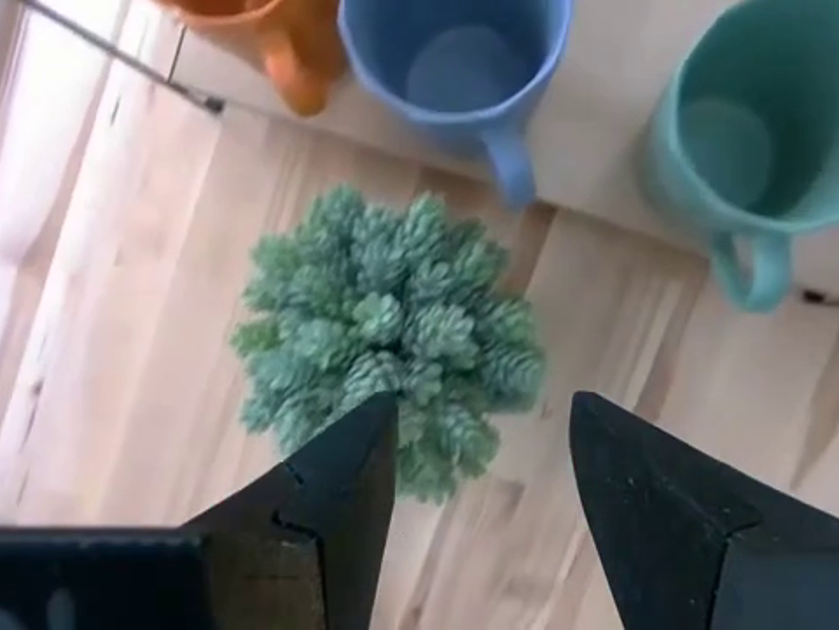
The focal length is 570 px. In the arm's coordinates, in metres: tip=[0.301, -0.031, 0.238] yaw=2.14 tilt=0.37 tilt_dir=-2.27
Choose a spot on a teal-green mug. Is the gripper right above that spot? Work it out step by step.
Teal-green mug: at (787, 121)
Where the gripper would land: (502, 363)
Offset right in the picture ≈ 0.135 m
Offset up in the picture ≈ 0.112 m
Picture right, in the arm's axes = (cos(yaw), sin(yaw)) = (cos(2.14), sin(2.14)) = (-0.539, 0.842)
Picture up, in the arm's axes = (-sin(yaw), cos(yaw)) = (-0.842, -0.539)
Move = offset right * picture right + offset up * picture up = 0.135 * (-0.539, 0.842) + 0.112 * (-0.842, -0.539) = (-0.167, 0.053) m
New position = tip + move = (0.301, -0.031) + (-0.167, 0.053) = (0.134, 0.022) m
Length of the move = sqrt((-0.167)^2 + 0.053^2) = 0.175 m
Lined up (within 0.02 m)? 0.175 >= 0.02, so no
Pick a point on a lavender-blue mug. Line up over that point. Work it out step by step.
Lavender-blue mug: at (455, 63)
Where the gripper would land: (502, 363)
Offset right in the picture ≈ -0.025 m
Offset up in the picture ≈ 0.156 m
Picture right, in the arm's axes = (cos(yaw), sin(yaw)) = (cos(2.14), sin(2.14)) = (-0.539, 0.842)
Picture up, in the arm's axes = (-sin(yaw), cos(yaw)) = (-0.842, -0.539)
Move = offset right * picture right + offset up * picture up = -0.025 * (-0.539, 0.842) + 0.156 * (-0.842, -0.539) = (-0.118, -0.105) m
New position = tip + move = (0.301, -0.031) + (-0.118, -0.105) = (0.183, -0.136) m
Length of the move = sqrt((-0.118)^2 + (-0.105)^2) = 0.158 m
Lined up before moving (within 0.02 m)? 0.158 >= 0.02, so no
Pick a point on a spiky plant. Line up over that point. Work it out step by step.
Spiky plant: at (385, 342)
Where the gripper would land: (502, 363)
Offset right in the picture ≈ -0.048 m
Offset up in the picture ≈ 0.010 m
Picture right, in the arm's axes = (cos(yaw), sin(yaw)) = (cos(2.14), sin(2.14)) = (-0.539, 0.842)
Picture up, in the arm's axes = (-sin(yaw), cos(yaw)) = (-0.842, -0.539)
Move = offset right * picture right + offset up * picture up = -0.048 * (-0.539, 0.842) + 0.010 * (-0.842, -0.539) = (0.017, -0.046) m
New position = tip + move = (0.301, -0.031) + (0.017, -0.046) = (0.318, -0.077) m
Length of the move = sqrt(0.017^2 + (-0.046)^2) = 0.049 m
Lined up before moving (within 0.02 m)? 0.049 >= 0.02, so no
